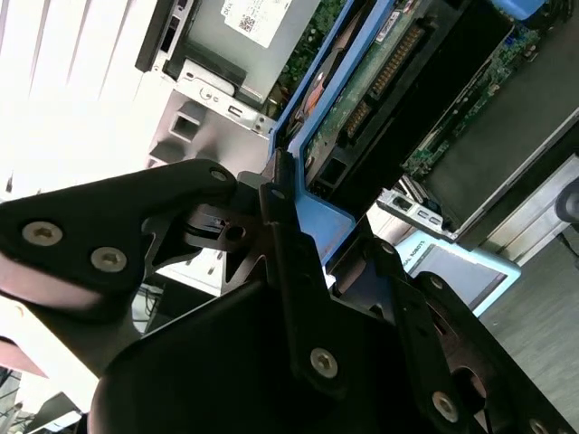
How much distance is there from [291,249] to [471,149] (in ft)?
1.35

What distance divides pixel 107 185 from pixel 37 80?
0.47 m

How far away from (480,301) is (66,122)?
27.39 inches

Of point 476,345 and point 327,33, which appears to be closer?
point 476,345

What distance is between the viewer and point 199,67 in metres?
0.28

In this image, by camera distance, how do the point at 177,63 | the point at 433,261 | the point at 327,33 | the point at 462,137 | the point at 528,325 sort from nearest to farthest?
1. the point at 177,63
2. the point at 327,33
3. the point at 462,137
4. the point at 433,261
5. the point at 528,325

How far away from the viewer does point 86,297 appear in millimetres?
64

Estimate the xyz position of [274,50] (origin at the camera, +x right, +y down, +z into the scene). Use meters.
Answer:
(-0.011, -0.131, 0.283)

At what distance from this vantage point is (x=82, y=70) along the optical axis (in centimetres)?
43.3

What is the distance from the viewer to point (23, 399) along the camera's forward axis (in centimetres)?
192.3

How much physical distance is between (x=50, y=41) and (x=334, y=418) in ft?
1.69

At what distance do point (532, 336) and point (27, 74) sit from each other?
7.898 feet

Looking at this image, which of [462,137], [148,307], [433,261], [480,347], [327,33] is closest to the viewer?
[480,347]

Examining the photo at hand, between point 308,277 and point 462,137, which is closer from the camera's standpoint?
point 308,277

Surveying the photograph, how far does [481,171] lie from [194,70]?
1.005ft

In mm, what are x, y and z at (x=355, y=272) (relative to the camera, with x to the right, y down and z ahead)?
(24, 20, 126)

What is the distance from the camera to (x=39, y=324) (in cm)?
6.4

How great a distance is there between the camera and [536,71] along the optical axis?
0.39 meters

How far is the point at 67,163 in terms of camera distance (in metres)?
0.50

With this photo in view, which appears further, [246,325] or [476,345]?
[476,345]

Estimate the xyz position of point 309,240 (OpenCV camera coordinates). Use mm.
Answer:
(6, 7, 96)

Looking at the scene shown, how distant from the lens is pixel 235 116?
29.7cm

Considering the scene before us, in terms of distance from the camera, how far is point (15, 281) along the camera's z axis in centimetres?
6.3
